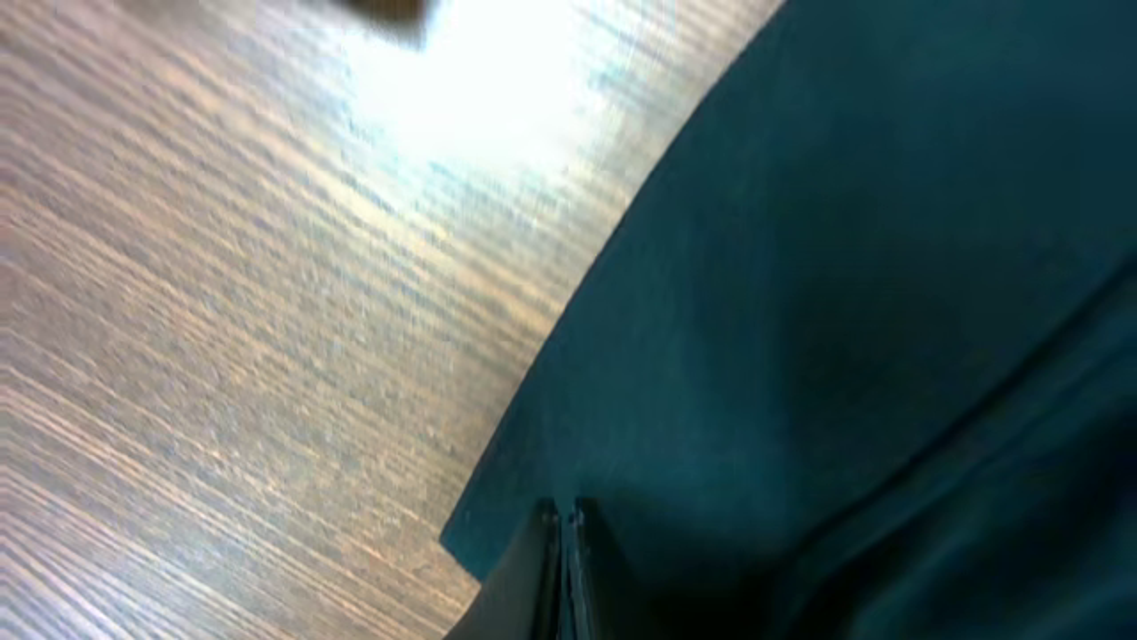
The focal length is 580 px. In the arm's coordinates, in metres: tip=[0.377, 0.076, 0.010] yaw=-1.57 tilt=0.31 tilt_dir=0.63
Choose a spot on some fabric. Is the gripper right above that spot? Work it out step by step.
Fabric: at (826, 393)
Where the gripper would land: (580, 480)
Gap right in the image ≈ 0.043 m
Gap up in the image ≈ 0.020 m
Image right, in the arm's axes = (cos(yaw), sin(yaw)) = (cos(-1.57), sin(-1.57)) = (0.001, -1.000)
Image up, in the arm's axes = (-sin(yaw), cos(yaw)) = (1.000, 0.001)
Move = gap right * image right + gap up * image up = 0.043 * (0.001, -1.000) + 0.020 * (1.000, 0.001) = (0.020, -0.043) m
Goal = tip + move = (0.377, 0.076) + (0.020, -0.043) = (0.397, 0.033) m
Distance to move = sqrt(0.020^2 + (-0.043)^2) = 0.047 m
Lined up (within 0.02 m)? 0.047 >= 0.02, so no
